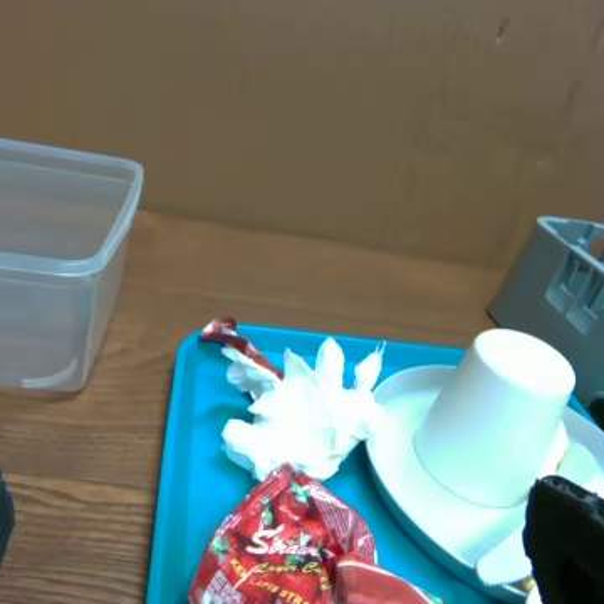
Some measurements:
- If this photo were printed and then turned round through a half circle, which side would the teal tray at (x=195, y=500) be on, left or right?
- Right
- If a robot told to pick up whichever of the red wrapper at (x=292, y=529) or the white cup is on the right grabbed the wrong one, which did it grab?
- The red wrapper
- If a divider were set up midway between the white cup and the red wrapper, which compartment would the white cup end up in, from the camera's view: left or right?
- Right
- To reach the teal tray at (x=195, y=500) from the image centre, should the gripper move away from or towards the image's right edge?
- Away from
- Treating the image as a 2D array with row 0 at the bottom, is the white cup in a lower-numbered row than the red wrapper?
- No
